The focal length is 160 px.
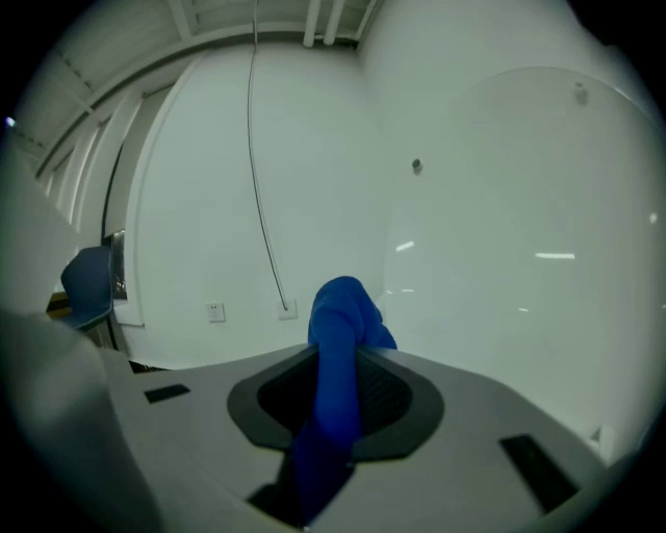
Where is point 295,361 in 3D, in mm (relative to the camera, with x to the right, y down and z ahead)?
(-22, 50, 75)

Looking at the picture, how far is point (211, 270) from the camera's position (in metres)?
0.615

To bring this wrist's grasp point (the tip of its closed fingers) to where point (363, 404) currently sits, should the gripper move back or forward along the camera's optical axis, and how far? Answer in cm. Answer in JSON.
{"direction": "back", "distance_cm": 2.7}

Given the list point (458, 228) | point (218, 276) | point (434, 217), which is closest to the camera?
point (458, 228)

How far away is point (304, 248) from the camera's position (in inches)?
27.70

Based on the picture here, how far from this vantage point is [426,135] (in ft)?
0.608

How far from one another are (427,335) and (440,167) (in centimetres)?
23.8

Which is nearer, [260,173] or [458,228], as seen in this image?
[458,228]

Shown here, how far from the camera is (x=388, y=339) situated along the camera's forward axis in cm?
11.8

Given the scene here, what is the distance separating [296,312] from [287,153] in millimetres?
788

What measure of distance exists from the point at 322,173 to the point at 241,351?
95.5cm

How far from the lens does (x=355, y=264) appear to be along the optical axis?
2.482 ft

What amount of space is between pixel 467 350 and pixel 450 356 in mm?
23

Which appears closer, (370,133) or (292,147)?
(292,147)

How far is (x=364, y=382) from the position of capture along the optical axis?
8.2 cm

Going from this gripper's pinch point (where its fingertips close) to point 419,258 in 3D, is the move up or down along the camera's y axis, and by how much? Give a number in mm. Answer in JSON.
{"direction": "up", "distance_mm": 68}

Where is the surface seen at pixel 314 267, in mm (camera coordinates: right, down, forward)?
(-95, -8, 715)

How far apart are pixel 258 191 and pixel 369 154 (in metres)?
0.634

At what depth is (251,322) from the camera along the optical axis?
652mm

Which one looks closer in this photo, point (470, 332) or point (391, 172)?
point (470, 332)

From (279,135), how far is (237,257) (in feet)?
2.188

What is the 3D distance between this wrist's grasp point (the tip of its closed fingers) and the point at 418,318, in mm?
150

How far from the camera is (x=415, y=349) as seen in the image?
0.189m

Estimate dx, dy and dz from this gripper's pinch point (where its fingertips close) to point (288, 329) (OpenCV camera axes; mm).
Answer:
(-211, 230, 582)

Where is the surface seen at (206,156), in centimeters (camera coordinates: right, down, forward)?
(-67.0, -58.3, 57.3)

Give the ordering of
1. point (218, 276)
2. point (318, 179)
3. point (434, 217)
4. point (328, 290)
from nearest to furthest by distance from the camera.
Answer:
point (328, 290), point (434, 217), point (218, 276), point (318, 179)

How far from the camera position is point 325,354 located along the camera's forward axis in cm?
9.3
